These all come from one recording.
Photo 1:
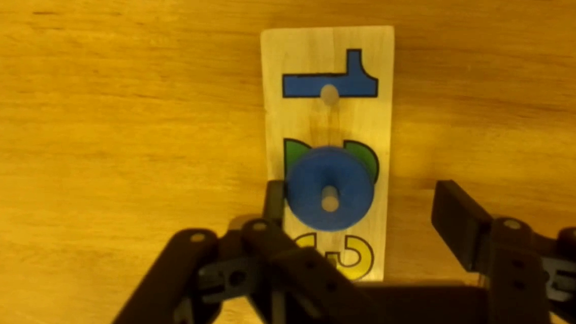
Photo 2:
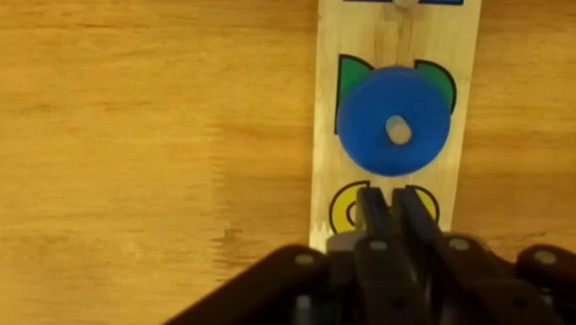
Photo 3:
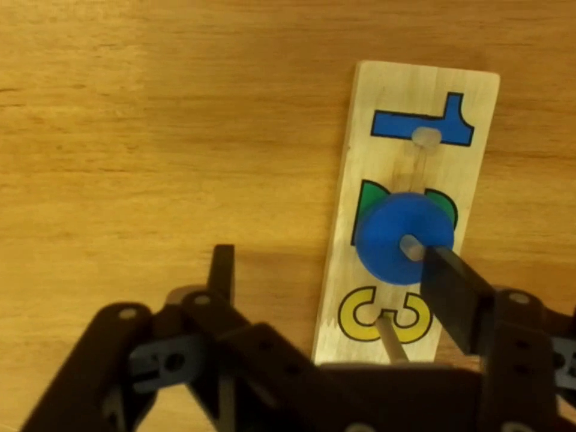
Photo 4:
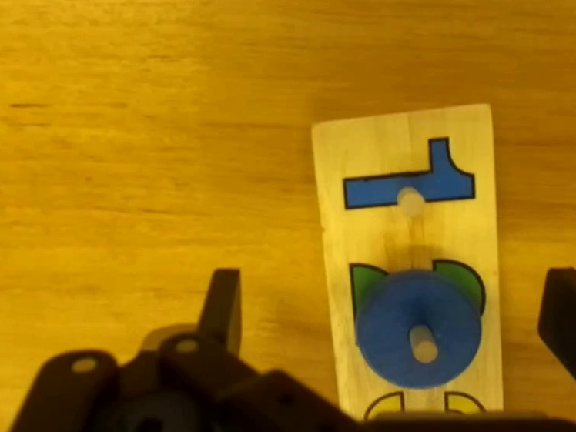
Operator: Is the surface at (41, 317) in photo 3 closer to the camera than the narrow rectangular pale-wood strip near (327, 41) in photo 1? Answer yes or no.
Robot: no
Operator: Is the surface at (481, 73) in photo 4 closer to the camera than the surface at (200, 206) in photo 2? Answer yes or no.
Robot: yes
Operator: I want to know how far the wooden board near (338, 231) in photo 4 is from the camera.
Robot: 0.188 metres
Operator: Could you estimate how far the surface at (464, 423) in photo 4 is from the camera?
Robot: 0.094 metres
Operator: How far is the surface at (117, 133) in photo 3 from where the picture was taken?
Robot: 0.184 metres
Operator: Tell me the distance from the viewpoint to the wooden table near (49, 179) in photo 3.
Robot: 0.187 metres
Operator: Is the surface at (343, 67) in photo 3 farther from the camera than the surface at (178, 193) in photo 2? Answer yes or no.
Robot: no
